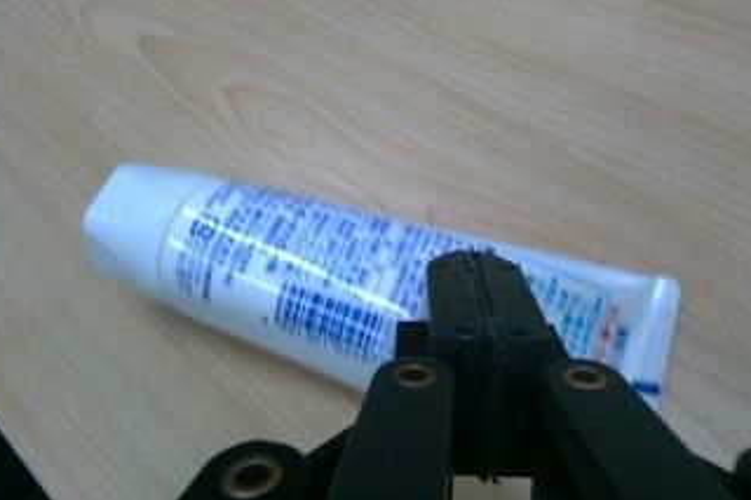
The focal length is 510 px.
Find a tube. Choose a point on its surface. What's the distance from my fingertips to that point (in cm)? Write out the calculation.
Where the fingertips would meet: pixel (466, 289), depth ≈ 11.2 cm
Tube: pixel (318, 271), depth ≈ 13.0 cm
Ahead = object depth - fingertip depth = 13.0 - 11.2 = 1.8 cm
Right of the fingertips ≈ -3.6 cm
Down from the fingertips ≈ -0.4 cm
Straight-line distance = √(ahead² + right² + down²) = √(1.8² + (-3.6)² + (-0.4)²) = 4.0 cm
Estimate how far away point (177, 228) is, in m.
0.135
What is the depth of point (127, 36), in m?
0.218
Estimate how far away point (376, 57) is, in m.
0.194
